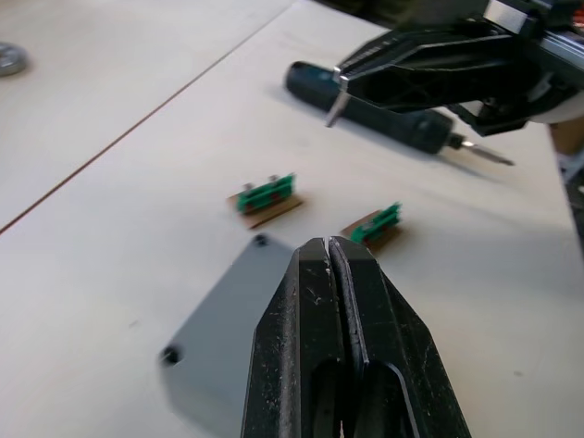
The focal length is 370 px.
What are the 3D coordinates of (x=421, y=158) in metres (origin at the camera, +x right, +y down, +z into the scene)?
(0.126, -0.059, 0.355)

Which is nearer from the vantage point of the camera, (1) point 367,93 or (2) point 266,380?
(2) point 266,380

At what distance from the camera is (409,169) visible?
0.338 m

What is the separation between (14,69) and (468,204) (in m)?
0.408

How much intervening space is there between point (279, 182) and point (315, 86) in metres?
0.138

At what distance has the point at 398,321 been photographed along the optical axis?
0.214 ft

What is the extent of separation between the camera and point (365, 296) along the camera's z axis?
6.7cm

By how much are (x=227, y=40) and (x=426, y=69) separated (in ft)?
1.166

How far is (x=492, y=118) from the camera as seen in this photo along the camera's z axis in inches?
6.48

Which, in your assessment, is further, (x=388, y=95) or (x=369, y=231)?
(x=369, y=231)

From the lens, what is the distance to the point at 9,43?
32.7 centimetres

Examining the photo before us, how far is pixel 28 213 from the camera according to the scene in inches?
8.82

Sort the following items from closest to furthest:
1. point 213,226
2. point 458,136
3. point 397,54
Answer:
point 397,54 < point 213,226 < point 458,136

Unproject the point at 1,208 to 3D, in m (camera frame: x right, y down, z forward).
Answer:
(-0.179, -0.006, 0.221)

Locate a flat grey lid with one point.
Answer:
(222, 322)

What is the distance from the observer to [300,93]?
368 mm

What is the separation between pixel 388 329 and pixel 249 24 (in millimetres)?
499

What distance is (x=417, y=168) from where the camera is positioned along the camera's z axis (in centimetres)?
34.2
